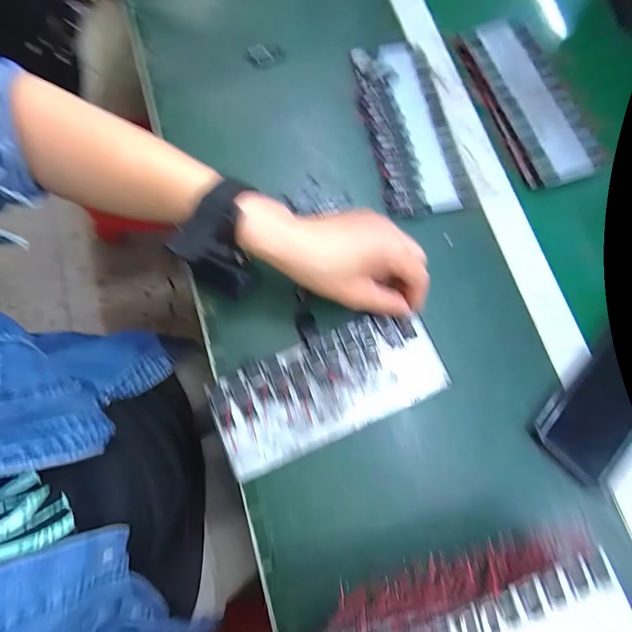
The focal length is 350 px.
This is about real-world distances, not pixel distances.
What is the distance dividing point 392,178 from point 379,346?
0.174 metres

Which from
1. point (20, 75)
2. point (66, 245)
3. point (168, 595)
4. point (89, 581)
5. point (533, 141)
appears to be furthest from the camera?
point (66, 245)

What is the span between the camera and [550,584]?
0.778 ft

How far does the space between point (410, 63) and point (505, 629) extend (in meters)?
0.513

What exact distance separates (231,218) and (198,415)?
292 millimetres

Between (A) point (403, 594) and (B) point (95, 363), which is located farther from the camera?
(B) point (95, 363)

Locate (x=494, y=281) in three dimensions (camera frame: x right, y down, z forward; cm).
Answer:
(17.7, -3.4, 34.9)

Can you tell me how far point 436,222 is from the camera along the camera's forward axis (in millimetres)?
355

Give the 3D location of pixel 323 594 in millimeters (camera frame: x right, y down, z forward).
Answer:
(6, 209, 265)

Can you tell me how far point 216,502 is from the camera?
1.303 feet

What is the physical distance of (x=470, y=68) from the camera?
39.9 cm

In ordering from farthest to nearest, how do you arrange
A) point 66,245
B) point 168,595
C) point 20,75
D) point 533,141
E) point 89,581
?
point 66,245 → point 533,141 → point 168,595 → point 20,75 → point 89,581

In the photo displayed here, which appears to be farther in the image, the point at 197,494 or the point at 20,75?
the point at 197,494

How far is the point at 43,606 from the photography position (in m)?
0.183

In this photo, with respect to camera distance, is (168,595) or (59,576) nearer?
(59,576)

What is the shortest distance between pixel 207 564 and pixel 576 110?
629 mm

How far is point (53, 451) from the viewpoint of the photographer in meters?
0.214

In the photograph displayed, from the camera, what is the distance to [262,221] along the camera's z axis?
25.9 centimetres

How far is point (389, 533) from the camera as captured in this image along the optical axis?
0.283 m

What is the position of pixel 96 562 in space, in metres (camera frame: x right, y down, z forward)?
(-0.138, 0.156, 0.223)

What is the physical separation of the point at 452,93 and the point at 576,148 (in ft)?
0.474

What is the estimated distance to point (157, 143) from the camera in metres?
0.266

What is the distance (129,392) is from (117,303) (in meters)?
0.732
